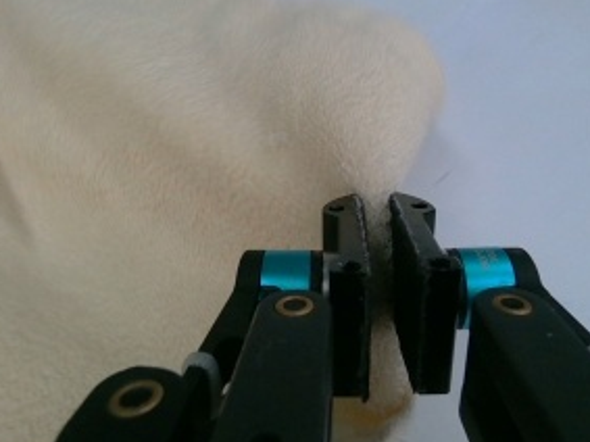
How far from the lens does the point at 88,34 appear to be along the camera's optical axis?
20.7cm

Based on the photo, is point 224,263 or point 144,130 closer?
point 224,263

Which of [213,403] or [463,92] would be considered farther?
[463,92]

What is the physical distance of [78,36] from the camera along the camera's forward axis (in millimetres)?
207

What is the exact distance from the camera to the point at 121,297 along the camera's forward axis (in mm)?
153

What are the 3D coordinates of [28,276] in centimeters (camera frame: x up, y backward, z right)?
(-1.8, -15.7, -8.9)

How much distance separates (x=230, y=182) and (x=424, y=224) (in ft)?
0.282

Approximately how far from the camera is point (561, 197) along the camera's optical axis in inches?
6.52

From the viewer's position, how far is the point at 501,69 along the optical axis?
197mm

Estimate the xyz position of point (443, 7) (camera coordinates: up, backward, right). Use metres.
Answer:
(0.106, -0.218, 0.073)

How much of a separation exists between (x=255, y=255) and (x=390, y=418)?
0.232 feet

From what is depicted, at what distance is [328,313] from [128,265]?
10.8cm

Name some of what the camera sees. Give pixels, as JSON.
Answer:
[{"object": "towel", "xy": [199, 144]}]

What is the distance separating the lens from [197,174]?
166 millimetres

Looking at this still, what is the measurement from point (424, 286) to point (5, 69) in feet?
0.679

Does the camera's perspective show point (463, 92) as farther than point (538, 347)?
Yes

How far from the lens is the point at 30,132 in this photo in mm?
185

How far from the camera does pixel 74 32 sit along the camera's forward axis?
20.9 cm
